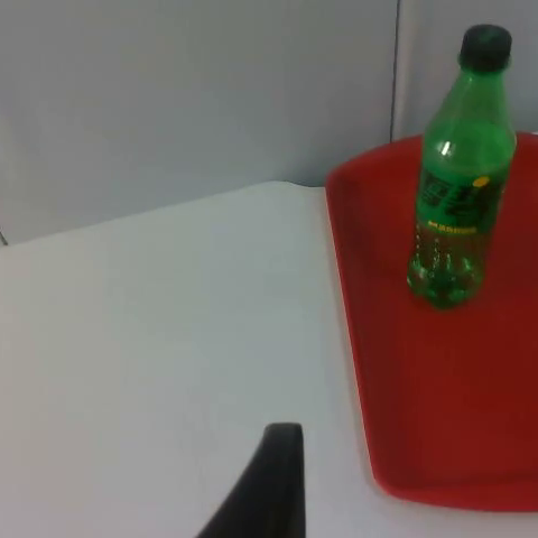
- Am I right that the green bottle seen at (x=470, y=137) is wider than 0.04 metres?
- Yes.
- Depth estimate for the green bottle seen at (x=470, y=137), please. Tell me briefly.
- Approximately 0.45 metres.
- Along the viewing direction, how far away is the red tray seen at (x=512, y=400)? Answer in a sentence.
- I'd estimate 0.52 metres.
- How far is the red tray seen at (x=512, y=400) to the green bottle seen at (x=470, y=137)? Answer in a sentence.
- My estimate is 0.20 metres.
